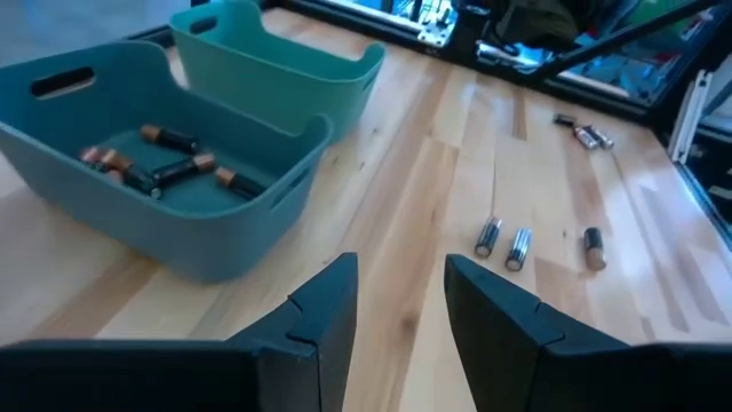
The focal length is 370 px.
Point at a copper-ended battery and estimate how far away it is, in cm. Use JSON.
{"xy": [172, 173], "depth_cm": 29.3}
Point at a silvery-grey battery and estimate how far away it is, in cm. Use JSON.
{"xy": [522, 242], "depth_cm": 32.6}
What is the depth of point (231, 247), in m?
0.218
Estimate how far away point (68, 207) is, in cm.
24.8
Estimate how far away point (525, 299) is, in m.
0.076
